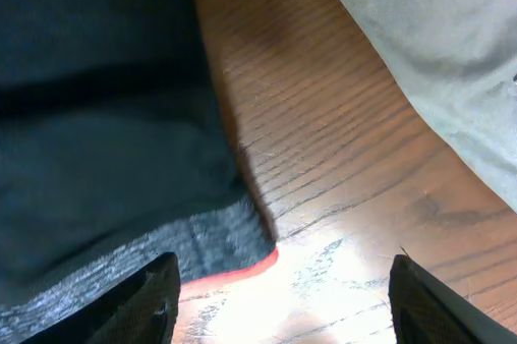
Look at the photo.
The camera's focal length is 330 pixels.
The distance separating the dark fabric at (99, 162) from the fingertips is 4.7in.
